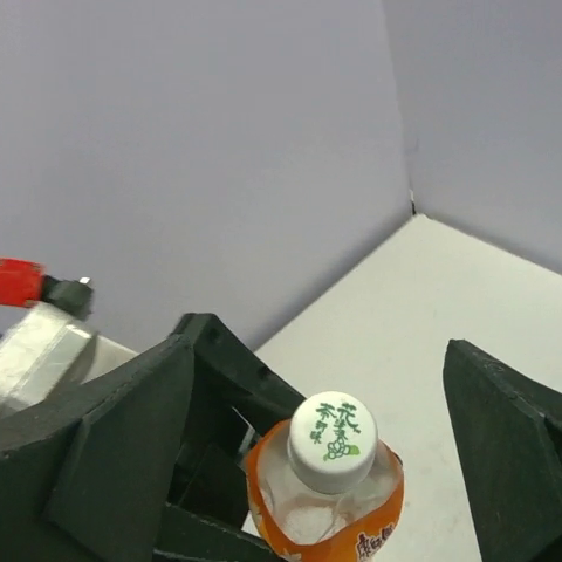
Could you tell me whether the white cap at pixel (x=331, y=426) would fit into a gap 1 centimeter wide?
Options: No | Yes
No

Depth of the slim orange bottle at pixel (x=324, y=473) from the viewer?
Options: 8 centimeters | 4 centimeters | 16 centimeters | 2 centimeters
16 centimeters

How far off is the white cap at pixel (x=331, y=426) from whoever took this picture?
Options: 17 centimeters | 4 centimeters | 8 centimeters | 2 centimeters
17 centimeters

